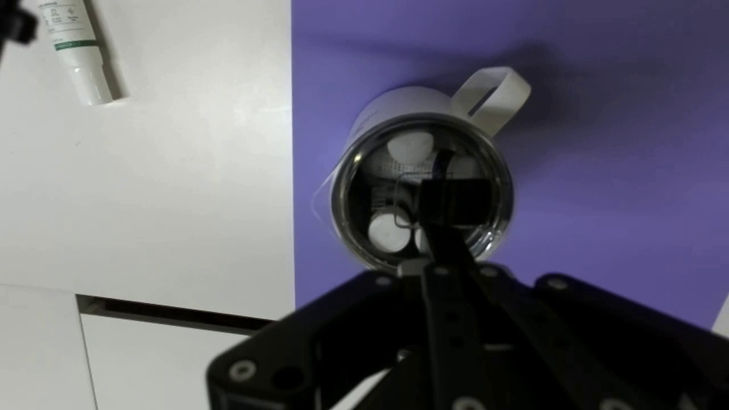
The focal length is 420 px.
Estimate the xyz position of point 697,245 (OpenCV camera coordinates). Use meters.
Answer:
(0.238, 0.027, 0.300)

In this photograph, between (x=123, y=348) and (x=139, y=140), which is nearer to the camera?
(x=139, y=140)

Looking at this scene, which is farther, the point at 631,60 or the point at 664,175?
the point at 664,175

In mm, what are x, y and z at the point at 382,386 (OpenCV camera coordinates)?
(3, 37, 85)

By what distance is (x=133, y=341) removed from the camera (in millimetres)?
366

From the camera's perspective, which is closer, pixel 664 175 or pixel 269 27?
pixel 269 27

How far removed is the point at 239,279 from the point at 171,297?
0.205ft

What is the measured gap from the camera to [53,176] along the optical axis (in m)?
0.307

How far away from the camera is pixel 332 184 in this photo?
19.3 centimetres

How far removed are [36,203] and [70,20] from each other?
14.7 cm

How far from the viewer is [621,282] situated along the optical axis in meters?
0.316

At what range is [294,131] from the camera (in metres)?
0.284

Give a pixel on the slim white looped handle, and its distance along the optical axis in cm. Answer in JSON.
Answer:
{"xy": [510, 93], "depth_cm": 18.9}

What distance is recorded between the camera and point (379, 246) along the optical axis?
0.700ft

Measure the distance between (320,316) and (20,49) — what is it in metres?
0.301

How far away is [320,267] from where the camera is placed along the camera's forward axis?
12.78 inches

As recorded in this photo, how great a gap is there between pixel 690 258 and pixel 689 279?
1.9cm

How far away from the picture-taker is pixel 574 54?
25.5 centimetres
